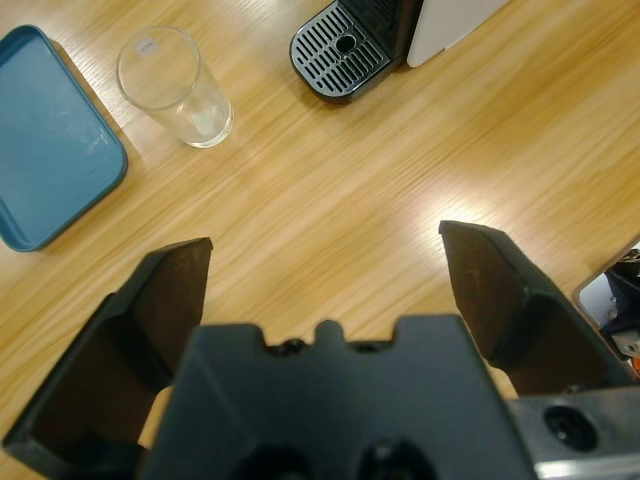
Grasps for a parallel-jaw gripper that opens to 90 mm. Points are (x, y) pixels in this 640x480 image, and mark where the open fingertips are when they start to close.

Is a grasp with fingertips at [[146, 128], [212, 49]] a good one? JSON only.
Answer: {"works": true}

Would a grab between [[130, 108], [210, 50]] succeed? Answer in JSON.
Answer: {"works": true}

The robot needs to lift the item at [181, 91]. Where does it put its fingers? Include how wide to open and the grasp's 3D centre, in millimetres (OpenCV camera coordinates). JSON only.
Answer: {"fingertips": [[137, 121], [211, 49]], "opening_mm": 90, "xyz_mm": [-134, -152, 258]}

